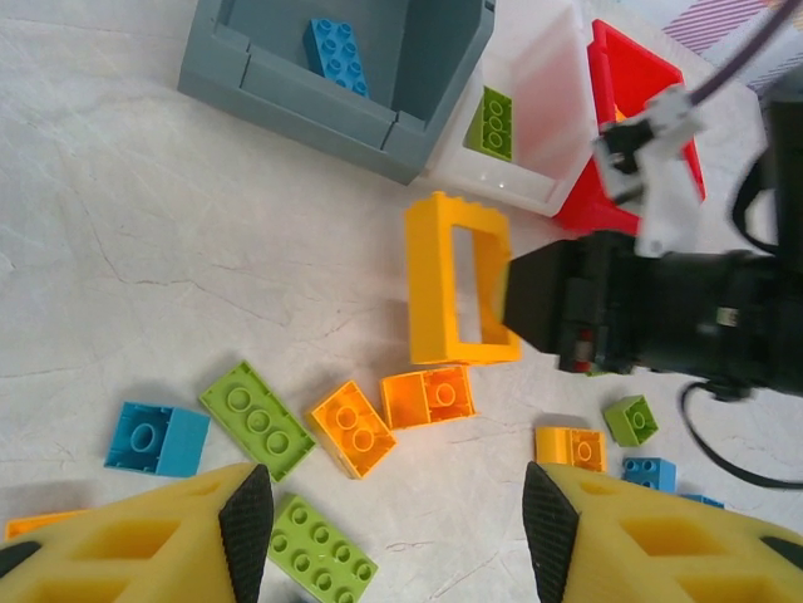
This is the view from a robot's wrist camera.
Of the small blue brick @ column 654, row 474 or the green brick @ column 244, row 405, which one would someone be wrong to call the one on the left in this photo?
The small blue brick.
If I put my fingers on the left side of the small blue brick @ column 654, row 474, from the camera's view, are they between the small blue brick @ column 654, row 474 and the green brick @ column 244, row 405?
Yes.
